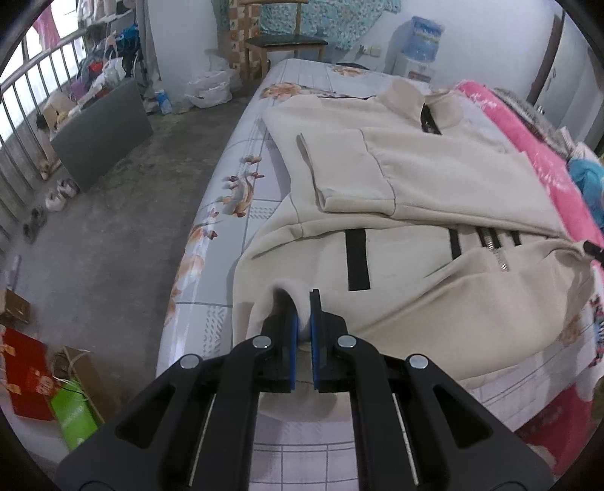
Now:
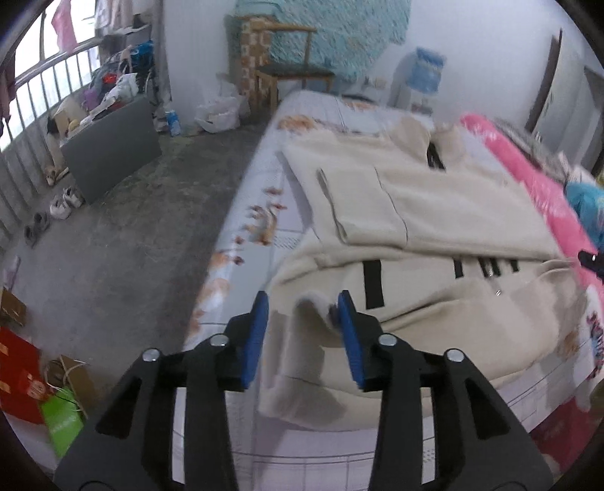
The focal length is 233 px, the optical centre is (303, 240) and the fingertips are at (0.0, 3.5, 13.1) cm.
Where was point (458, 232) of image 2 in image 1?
[453, 198]
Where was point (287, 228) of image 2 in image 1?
[263, 197]
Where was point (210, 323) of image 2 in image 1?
[185, 302]
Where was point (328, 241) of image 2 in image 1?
[306, 209]
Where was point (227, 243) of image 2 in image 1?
[203, 217]
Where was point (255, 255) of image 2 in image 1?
[229, 228]
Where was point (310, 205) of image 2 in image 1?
[288, 172]
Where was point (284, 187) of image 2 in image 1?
[262, 155]
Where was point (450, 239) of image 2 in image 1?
[444, 206]
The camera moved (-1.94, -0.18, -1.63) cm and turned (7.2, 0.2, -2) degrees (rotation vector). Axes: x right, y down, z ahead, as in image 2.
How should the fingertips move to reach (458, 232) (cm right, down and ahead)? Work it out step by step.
In image 1: (453, 198)
Lens distortion: too large to triangulate
Estimated depth ≈ 21.3 cm
Right of the camera ≈ 16.8 cm
Down from the camera ≈ -1.0 cm
From the fingertips = (right, down, depth) - fingertips = (16.8, -1.0, 21.3) - (0.0, 3.5, 13.1) = (16.8, -4.5, 8.2) cm
Is that point where the fingertips would close? no
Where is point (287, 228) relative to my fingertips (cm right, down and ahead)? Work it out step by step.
In image 1: (263, 197)
Lens distortion: small
Corrected for the turn = (263, 197) rotated by (-7.2, -0.2, 2) degrees = (264, 225)
Shift in x = 264 - 287 = -23 px
Pixels from centre = 264 - 303 = -39 px
Depth = (focal length × move right - pixels from centre × move ahead) / shift = (233 × (-1.94) - (-39) × (-1.63)) / (-23) = (-452.02 - 63.57) / (-23) = -515.59 / (-23) = 22.4 cm
Right of the camera = (x - centre x) × depth / focal length = (287 - 303) × 22.4 / 233 = -1.5 cm
Down from the camera = (y - centre y) × depth / focal length = (228 - 240) × 22.4 / 233 = -1.2 cm
From the fingertips = (right, down, depth) - fingertips = (-1.5, -1.2, 22.4) - (0.0, 3.5, 13.1) = (-1.5, -4.7, 9.3) cm
Is that point where the fingertips would close? no
